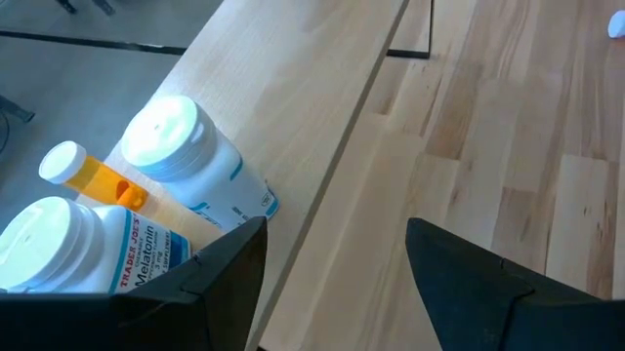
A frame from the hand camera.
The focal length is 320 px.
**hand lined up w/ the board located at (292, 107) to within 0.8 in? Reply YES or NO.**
NO

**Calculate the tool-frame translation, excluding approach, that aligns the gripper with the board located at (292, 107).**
left by 1.1 in, up by 1.0 in

